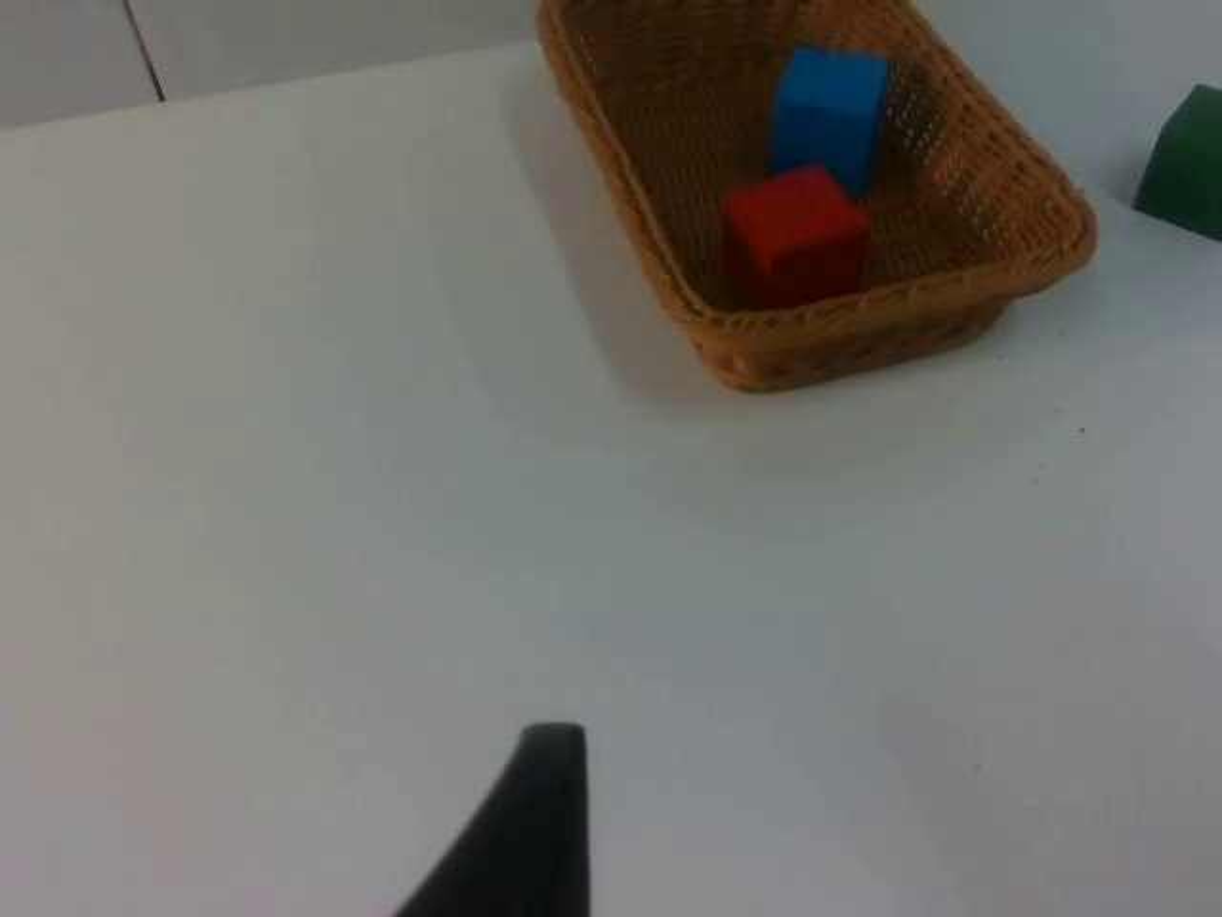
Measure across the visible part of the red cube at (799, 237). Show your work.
Actual size ≈ 6.9 cm
Edges: (723, 257), (868, 221)
Size in the image = √((868 − 723)² + (257 − 221)²) = 149 px
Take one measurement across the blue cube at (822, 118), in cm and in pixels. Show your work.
Actual size ≈ 5.2 cm
Edges: (774, 109), (877, 129)
Size in the image = √((877 − 774)² + (129 − 109)²) = 105 px
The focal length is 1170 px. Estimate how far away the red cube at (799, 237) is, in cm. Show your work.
Depth = focal length × actual size / size in the image = 1170 × 6.9 / 149 = 54.2 cm
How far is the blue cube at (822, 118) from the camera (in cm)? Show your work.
Depth = focal length × actual size / size in the image = 1170 × 5.2 / 105 = 57.9 cm
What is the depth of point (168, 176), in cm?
66.5
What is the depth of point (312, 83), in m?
0.722
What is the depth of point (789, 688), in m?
0.445
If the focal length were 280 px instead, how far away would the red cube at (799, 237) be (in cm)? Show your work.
Depth = focal length × actual size / size in the image = 280 × 6.9 / 149 = 13.0 cm
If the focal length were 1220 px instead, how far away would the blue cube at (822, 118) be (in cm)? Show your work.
Depth = focal length × actual size / size in the image = 1220 × 5.2 / 105 = 60.4 cm
